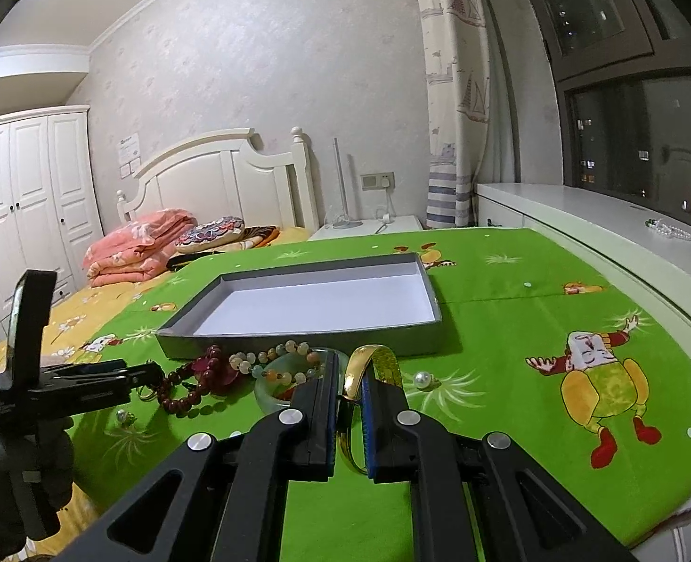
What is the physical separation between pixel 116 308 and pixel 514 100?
177.8cm

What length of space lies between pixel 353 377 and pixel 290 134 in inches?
62.83

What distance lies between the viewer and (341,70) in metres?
1.245

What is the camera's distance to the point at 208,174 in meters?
1.530

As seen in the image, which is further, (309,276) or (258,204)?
(258,204)

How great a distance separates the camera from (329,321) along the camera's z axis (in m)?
0.306

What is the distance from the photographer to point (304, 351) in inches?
8.93

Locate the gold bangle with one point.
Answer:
[376, 365]

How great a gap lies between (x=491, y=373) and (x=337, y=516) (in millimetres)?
152

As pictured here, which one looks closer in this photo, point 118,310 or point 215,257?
point 215,257

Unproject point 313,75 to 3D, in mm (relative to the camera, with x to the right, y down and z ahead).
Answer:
(-171, -1105, 1276)

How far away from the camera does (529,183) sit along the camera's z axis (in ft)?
2.967

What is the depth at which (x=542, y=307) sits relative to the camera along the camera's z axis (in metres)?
0.262

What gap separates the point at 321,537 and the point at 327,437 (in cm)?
9.9

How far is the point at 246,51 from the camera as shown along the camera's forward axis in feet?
4.077

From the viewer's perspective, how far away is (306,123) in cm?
139.0

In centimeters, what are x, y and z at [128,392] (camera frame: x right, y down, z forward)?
(-16.1, 8.2, 16.0)

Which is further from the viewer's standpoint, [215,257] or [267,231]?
[267,231]
